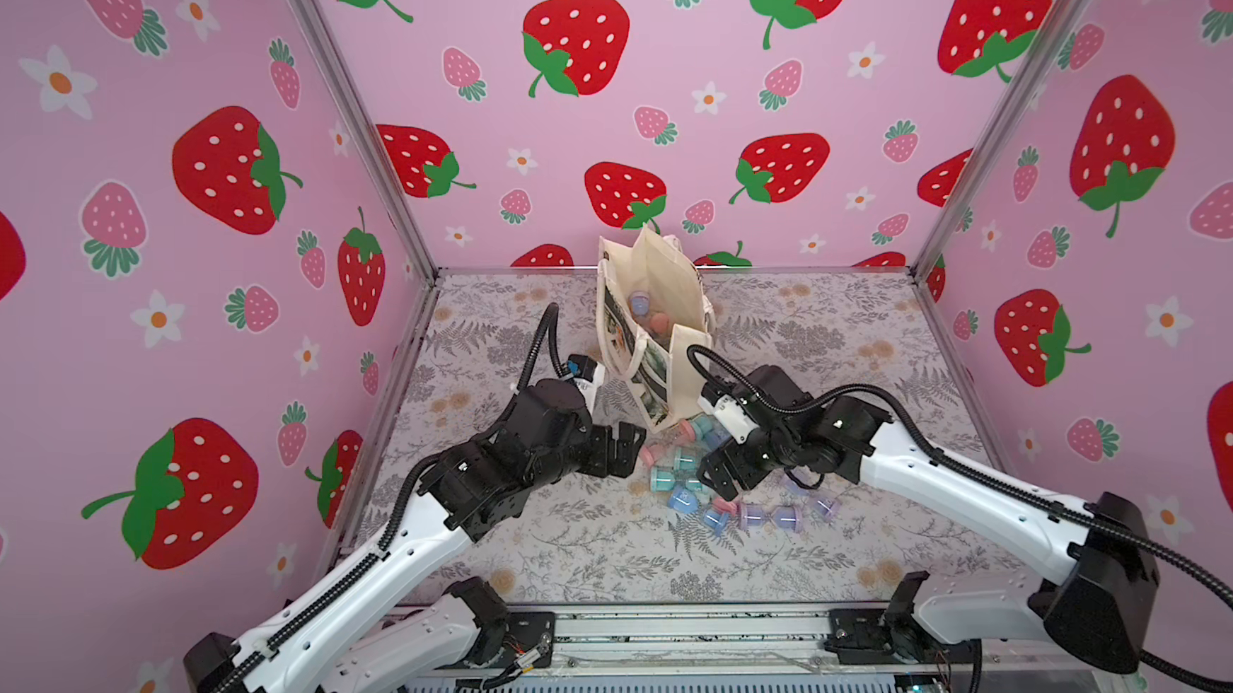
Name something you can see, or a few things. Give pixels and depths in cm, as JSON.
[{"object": "purple hourglass right cluster", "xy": [836, 513], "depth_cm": 85.8}, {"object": "left aluminium corner post", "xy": [310, 7], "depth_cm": 79.9}, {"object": "aluminium base rail", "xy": [843, 655], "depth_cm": 73.5}]
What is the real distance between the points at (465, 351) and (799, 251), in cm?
80.0
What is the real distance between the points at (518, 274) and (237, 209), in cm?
59.2
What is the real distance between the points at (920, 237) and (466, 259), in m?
1.083
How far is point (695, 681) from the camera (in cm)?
72.9
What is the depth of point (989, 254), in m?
1.026
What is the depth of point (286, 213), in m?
0.783
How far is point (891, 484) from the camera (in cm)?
51.0
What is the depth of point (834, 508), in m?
0.848
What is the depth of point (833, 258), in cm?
125.9
